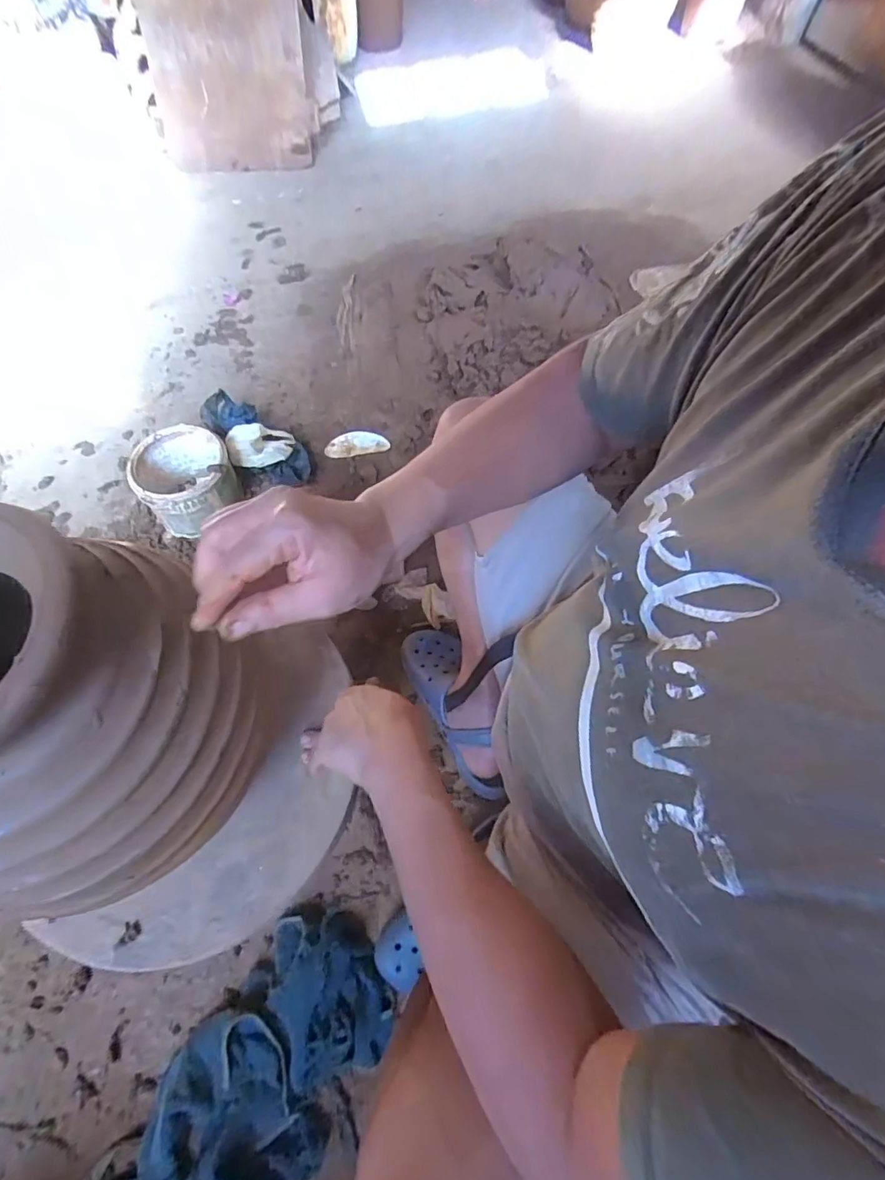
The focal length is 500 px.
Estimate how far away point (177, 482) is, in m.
0.907
